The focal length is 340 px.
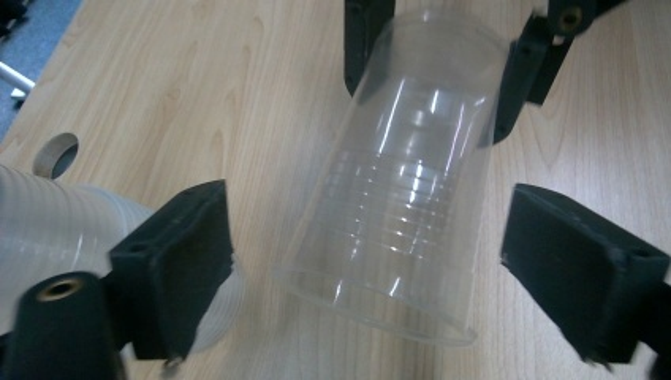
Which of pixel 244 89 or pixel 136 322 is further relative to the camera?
pixel 244 89

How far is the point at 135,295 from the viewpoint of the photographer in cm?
6.4

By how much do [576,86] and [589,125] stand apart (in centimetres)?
2.8

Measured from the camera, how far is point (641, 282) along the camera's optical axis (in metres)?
0.062

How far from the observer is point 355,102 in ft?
0.374

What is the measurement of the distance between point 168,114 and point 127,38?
13.2 cm

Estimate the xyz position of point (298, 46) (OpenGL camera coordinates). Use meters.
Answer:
(-0.030, 0.116, -0.276)

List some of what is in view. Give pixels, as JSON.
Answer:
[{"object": "clear plastic cup", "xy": [396, 208]}]

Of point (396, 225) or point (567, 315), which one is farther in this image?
point (396, 225)

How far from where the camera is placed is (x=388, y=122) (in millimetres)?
101

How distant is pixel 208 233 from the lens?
84mm

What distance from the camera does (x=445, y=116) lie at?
0.103 metres

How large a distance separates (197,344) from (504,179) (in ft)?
0.638

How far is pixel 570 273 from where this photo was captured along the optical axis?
74 millimetres

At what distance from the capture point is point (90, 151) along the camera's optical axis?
29.8cm

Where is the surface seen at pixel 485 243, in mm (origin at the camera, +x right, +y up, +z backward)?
(80, -28, -183)

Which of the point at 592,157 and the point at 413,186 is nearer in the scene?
the point at 413,186

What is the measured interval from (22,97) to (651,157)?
76.37 inches
